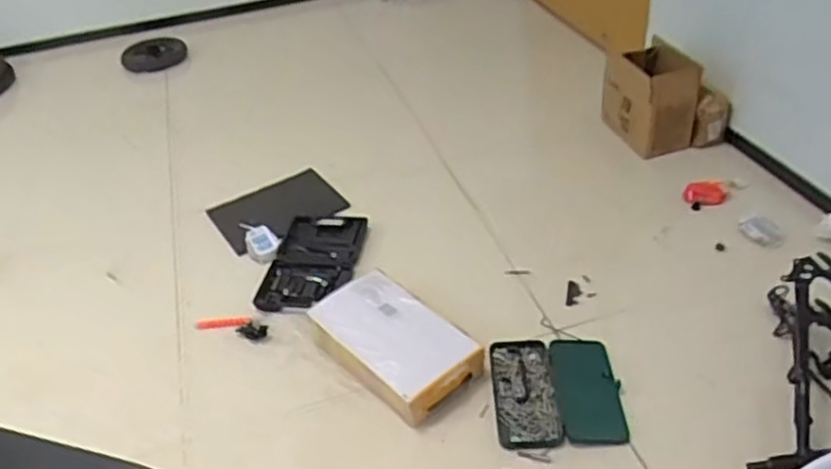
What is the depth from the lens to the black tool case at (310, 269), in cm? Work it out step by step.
Edge pixels: (255, 307), (367, 218)
Physical span across the view ≈ 36.1 cm
Span in the image = sqrt((367 - 255)^2 + (307 - 218)^2) = 143 px
Focal length ≈ 690 px
Depth = focal length * physical span / span in the image = 690 * 36.1 / 143 = 174.2 cm
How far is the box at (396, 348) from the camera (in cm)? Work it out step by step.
Edge pixels: (336, 289), (453, 392)
Physical span across the view ≈ 32.6 cm
Span in the image = sqrt((453 - 336)^2 + (392 - 289)^2) = 156 px
Depth = focal length * physical span / span in the image = 690 * 32.6 / 156 = 144.2 cm
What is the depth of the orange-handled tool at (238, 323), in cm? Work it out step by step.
Edge pixels: (196, 321), (267, 336)
Physical span across the view ≈ 16.6 cm
Span in the image = sqrt((267 - 196)^2 + (336 - 321)^2) = 73 px
Depth = focal length * physical span / span in the image = 690 * 16.6 / 73 = 156.9 cm
